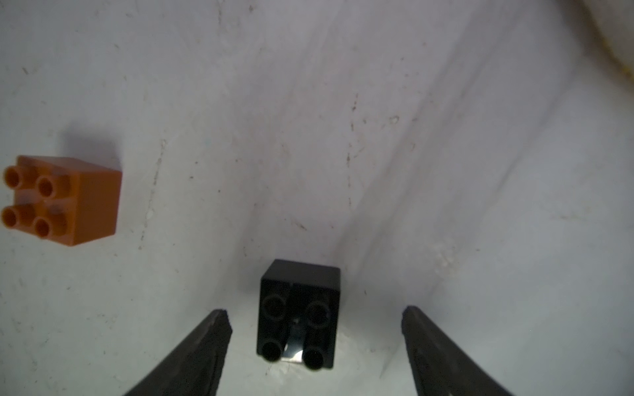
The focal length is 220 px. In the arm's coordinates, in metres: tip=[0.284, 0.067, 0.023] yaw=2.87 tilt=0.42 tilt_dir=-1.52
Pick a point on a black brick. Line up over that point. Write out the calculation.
Black brick: pixel (298, 315)
Spot straight below the gripper: (314, 320)
Offset right in the image ≈ -0.005 m
Offset up in the image ≈ 0.008 m
Image right, in the arm's axes = (cos(yaw), sin(yaw)) = (cos(2.87), sin(2.87)) = (-0.963, 0.268)
Image up, in the arm's axes = (-sin(yaw), cos(yaw)) = (-0.268, -0.963)
Move = offset right × image right + offset up × image up = -0.005 × (-0.963, 0.268) + 0.008 × (-0.268, -0.963) = (0.003, -0.009) m
New position = tip + move = (0.284, 0.067) + (0.003, -0.009) = (0.287, 0.058) m
Length of the move = √(0.003² + (-0.009)²) = 0.009 m
Lined up to begin with (within 0.02 m)? 0.009 < 0.02, so yes
